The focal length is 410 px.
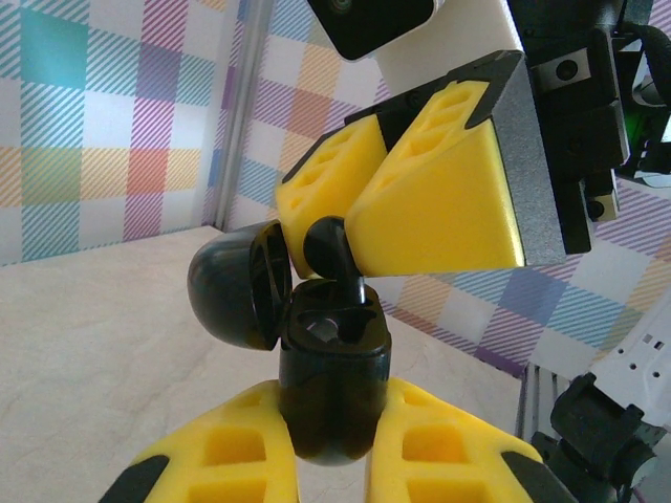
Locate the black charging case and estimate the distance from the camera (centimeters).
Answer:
[333, 384], 6.6 centimeters

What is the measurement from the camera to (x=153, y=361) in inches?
19.32

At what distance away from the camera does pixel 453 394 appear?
59.5 cm

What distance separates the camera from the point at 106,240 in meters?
0.748

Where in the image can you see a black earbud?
[333,252]

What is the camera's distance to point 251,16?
83.0cm

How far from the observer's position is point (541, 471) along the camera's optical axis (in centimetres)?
5.6

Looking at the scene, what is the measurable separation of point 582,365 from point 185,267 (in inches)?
28.31

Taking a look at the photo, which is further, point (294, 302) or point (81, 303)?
point (81, 303)

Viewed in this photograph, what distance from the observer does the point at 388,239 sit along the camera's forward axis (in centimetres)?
8.7

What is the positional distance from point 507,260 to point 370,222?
0.101 ft

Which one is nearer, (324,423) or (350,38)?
(324,423)

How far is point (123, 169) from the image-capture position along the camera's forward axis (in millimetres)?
726

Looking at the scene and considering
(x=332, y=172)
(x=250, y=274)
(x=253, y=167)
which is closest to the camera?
(x=250, y=274)

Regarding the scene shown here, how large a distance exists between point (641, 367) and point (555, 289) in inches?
13.71

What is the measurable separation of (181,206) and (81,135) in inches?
10.90

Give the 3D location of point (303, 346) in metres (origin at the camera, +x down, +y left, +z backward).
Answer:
(0.015, 0.004, -0.067)

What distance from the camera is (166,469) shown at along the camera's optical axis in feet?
0.186

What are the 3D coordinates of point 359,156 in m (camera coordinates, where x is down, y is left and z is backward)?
(-0.029, -0.009, -0.126)
